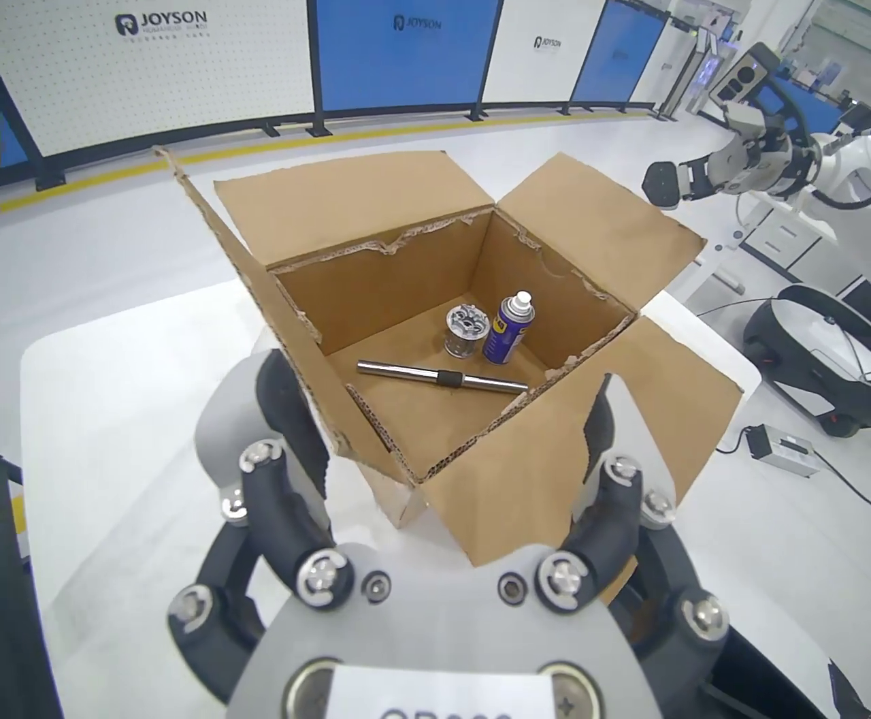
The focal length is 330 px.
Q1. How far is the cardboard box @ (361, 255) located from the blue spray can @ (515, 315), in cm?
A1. 19.2

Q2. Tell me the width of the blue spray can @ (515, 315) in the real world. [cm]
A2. 4.3

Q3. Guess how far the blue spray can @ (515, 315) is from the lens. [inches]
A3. 15.5

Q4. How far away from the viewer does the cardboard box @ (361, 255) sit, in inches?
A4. 13.9

